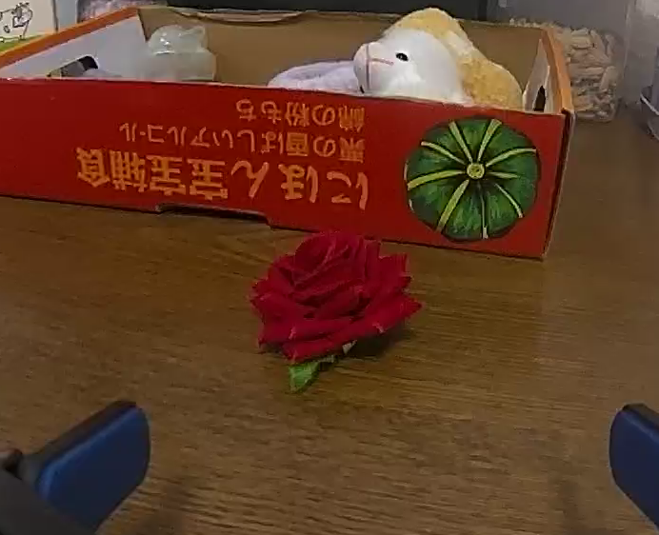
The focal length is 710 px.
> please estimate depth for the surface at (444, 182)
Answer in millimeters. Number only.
306
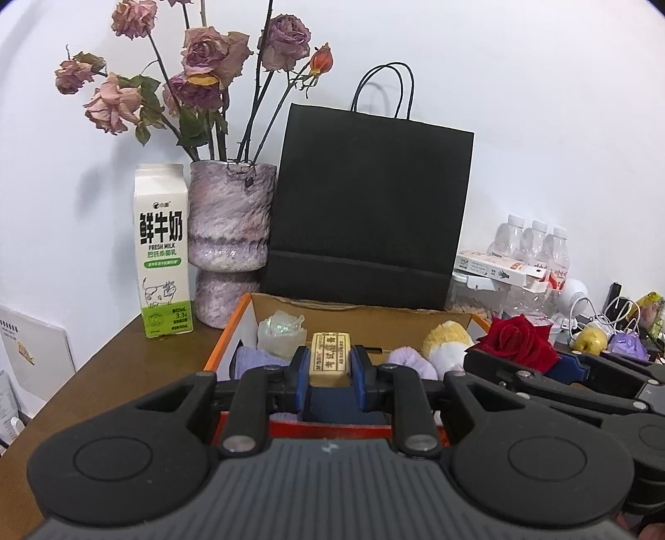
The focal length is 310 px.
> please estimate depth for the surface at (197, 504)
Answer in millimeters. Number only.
39
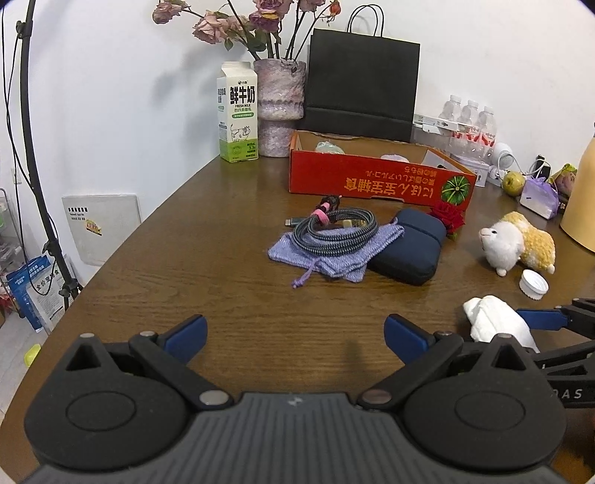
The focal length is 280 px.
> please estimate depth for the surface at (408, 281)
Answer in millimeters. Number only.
254
